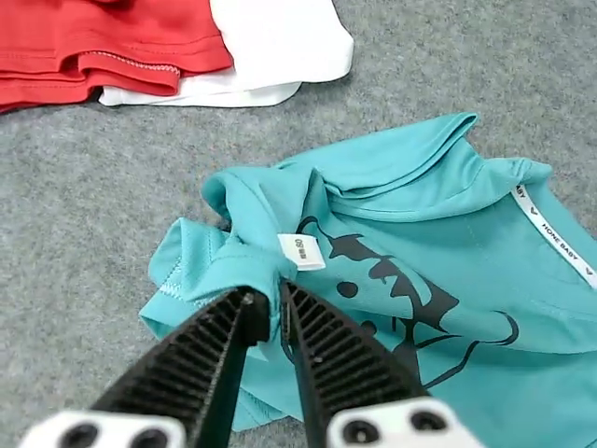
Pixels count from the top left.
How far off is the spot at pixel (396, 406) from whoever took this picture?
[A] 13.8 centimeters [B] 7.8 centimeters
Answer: B
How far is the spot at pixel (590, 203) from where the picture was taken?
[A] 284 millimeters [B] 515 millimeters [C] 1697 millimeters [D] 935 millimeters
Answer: A
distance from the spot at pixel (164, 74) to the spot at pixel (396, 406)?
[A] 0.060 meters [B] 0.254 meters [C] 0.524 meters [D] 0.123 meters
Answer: B
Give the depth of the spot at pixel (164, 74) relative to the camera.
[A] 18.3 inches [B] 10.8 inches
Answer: B
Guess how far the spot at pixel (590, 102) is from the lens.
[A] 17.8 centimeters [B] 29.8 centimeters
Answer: B
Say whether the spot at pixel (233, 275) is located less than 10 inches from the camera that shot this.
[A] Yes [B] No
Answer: A
